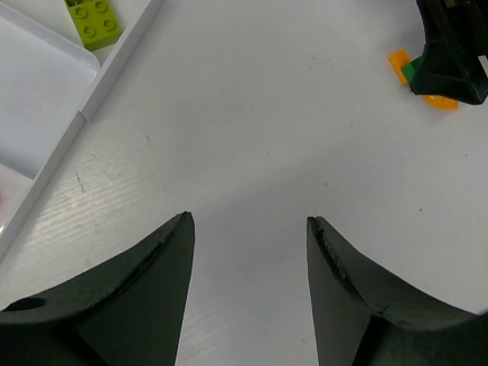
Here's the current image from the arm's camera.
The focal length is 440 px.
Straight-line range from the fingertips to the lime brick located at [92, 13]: 10.9 inches.
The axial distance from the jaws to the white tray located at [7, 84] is 7.2 inches.
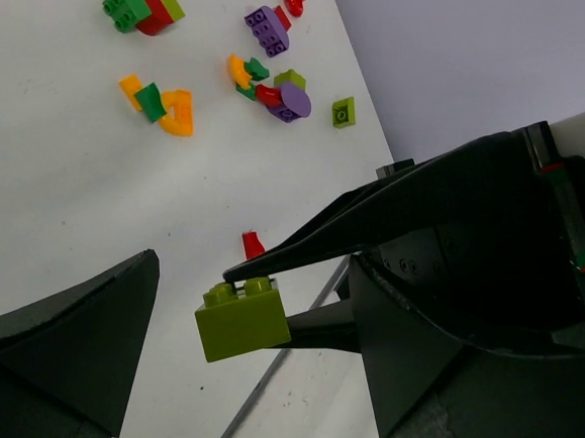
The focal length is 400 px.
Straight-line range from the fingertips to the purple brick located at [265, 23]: 17.4 inches.
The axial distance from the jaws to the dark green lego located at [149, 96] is 9.3 inches.
